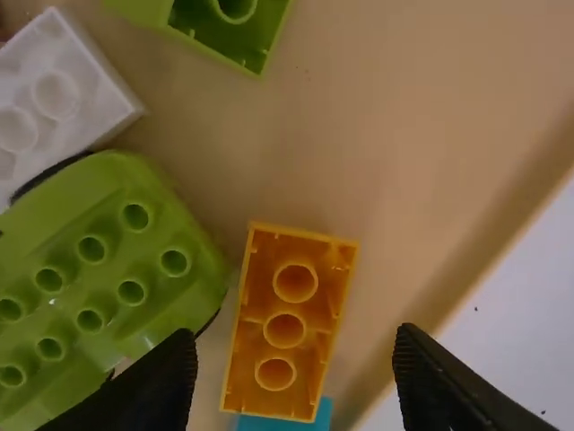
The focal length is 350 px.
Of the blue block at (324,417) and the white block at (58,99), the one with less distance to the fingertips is the blue block.
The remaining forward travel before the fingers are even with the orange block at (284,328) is 1.4 centimeters.
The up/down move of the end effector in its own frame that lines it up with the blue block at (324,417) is 4.6 centimeters down.
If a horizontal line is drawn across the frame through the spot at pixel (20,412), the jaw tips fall above it.
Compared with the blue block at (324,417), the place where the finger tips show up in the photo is higher.
